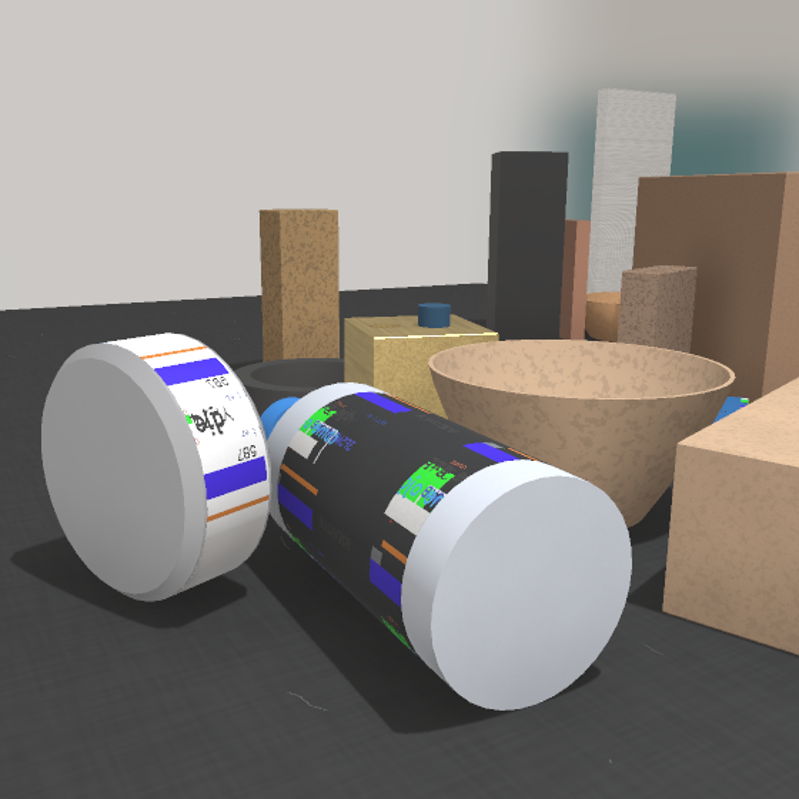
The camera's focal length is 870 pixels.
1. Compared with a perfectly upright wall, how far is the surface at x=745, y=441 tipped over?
90 degrees.
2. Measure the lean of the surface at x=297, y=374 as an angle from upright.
0 degrees.
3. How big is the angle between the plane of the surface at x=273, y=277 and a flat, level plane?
90 degrees.
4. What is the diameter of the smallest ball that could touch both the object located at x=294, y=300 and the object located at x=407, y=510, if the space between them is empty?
22.2 centimetres.
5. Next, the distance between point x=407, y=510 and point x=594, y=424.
10.7 centimetres.
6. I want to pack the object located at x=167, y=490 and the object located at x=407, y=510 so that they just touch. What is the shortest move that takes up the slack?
0.6 centimetres.
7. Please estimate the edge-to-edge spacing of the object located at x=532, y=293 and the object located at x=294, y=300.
18.1 centimetres.
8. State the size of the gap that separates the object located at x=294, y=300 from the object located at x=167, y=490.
26.7 centimetres.
